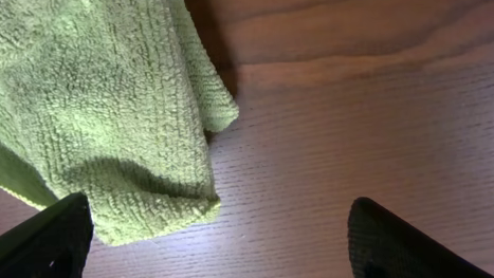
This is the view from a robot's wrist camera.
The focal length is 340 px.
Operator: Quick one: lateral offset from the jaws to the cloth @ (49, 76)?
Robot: 3.1 inches left
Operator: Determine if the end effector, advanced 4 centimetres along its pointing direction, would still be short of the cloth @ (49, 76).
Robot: yes
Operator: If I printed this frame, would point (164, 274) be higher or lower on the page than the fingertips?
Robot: lower
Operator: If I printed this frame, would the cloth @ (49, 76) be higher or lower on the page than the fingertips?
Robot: higher
